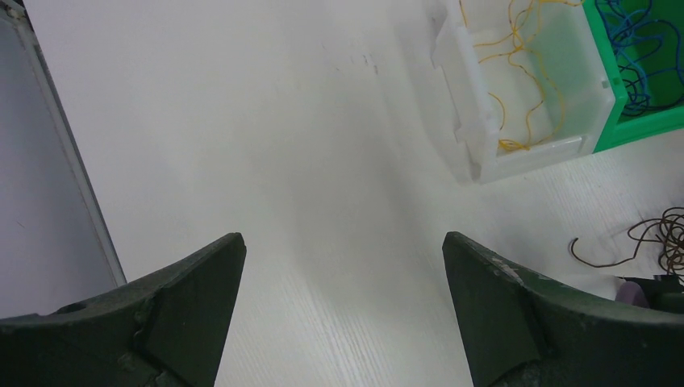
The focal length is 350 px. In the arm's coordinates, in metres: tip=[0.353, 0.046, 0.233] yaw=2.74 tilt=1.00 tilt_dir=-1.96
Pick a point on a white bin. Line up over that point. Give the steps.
White bin: at (561, 42)
Where the gripper would land: (349, 237)
Offset right in the picture ≈ 0.209 m
Offset up in the picture ≈ 0.186 m
Picture right, in the arm's axes = (cos(yaw), sin(yaw)) = (cos(2.74), sin(2.74)) = (-0.920, 0.391)
Picture up, in the arm's axes = (-sin(yaw), cos(yaw)) = (-0.391, -0.920)
Move = offset right × picture right + offset up × picture up = 0.209 × (-0.920, 0.391) + 0.186 × (-0.391, -0.920) = (-0.265, -0.089) m
Goal = tip + move = (0.353, 0.046) + (-0.265, -0.089) = (0.088, -0.043) m
Length of the move = √((-0.265)² + (-0.089)²) = 0.280 m
Lined up to begin with (within 0.02 m)? 0.280 ≥ 0.02, so no
